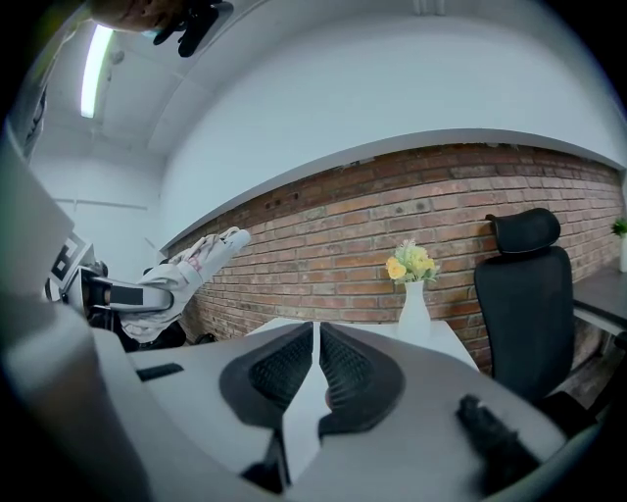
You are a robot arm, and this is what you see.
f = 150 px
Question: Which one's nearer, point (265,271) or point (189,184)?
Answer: point (265,271)

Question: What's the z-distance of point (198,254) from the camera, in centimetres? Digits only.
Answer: 19.4

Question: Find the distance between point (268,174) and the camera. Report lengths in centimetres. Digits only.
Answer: 61.9

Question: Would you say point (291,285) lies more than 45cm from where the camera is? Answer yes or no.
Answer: yes

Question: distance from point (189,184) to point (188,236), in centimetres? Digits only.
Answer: 61.9

